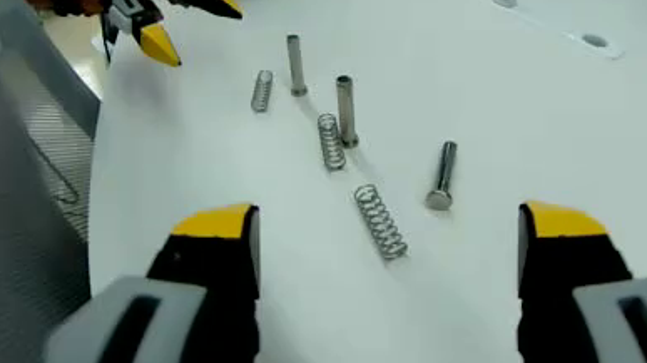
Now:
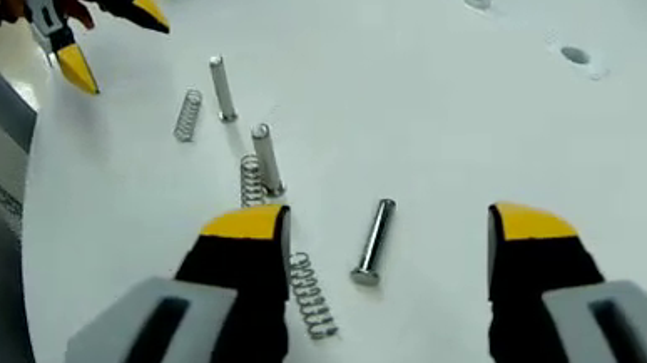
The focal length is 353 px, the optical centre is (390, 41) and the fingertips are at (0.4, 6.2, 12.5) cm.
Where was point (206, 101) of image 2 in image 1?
[278, 78]
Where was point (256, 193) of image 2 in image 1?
[335, 146]
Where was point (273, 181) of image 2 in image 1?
[349, 134]
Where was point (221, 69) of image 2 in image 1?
[296, 45]
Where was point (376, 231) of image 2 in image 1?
[447, 163]
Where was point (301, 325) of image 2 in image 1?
[372, 248]
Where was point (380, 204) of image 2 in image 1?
[445, 145]
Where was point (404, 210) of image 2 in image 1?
[463, 152]
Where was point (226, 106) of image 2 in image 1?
[298, 81]
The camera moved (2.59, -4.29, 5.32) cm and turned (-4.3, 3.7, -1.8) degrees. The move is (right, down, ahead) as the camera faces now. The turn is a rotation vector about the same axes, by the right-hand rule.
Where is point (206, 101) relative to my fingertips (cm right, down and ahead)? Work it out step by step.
Same point in image 1: (278, 78)
Lens distortion: too large to triangulate
Estimated depth ≈ 28.4 cm
Right of the camera ≈ -16.5 cm
Down from the camera ≈ 5.3 cm
Offset = (right, down, depth) - fingertips = (-16.5, 5.3, 28.4) - (0.4, 6.2, 12.5) = (-16.9, -0.9, 15.9) cm
Would closing now pinch that exact spot? no
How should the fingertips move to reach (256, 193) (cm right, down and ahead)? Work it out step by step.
Same point in image 1: (335, 146)
Lens distortion: too large to triangulate
Estimated depth ≈ 21.1 cm
Right of the camera ≈ -9.0 cm
Down from the camera ≈ 10.2 cm
Offset = (right, down, depth) - fingertips = (-9.0, 10.2, 21.1) - (0.4, 6.2, 12.5) = (-9.4, 4.0, 8.6) cm
Would closing now pinch that exact spot? no
